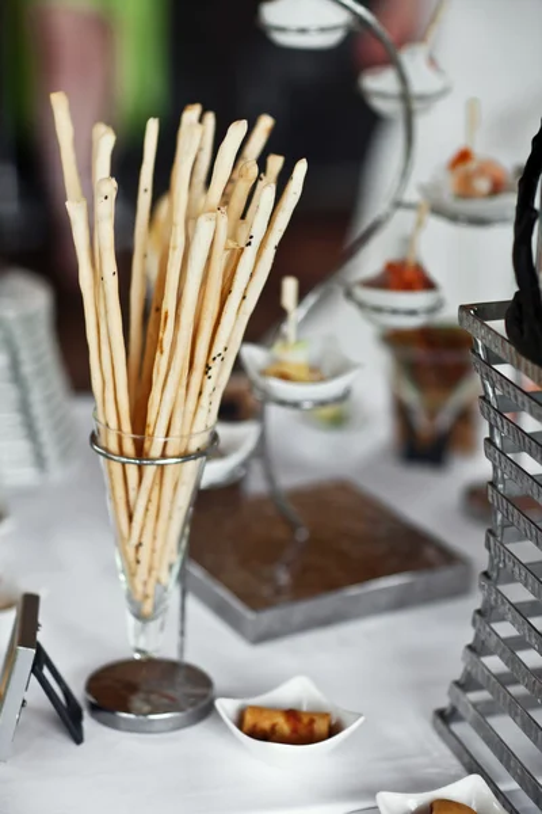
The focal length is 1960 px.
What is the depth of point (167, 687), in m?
1.051
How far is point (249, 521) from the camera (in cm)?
127.0
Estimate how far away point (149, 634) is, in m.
1.051
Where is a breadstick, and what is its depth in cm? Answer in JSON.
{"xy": [87, 289], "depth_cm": 97.9}
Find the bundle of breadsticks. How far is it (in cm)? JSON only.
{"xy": [178, 320], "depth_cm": 98.8}
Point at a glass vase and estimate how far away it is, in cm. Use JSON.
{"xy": [151, 521], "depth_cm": 101.0}
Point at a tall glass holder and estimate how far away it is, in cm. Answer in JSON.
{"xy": [153, 674], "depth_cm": 106.1}
